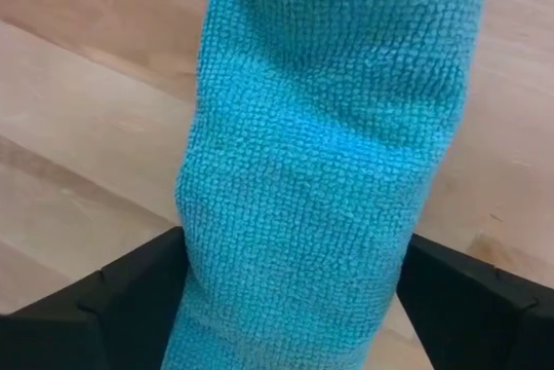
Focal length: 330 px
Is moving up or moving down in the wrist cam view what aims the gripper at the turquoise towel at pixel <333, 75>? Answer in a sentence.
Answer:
In my own camera frame, to point at the turquoise towel at pixel <333, 75> I have to go up.
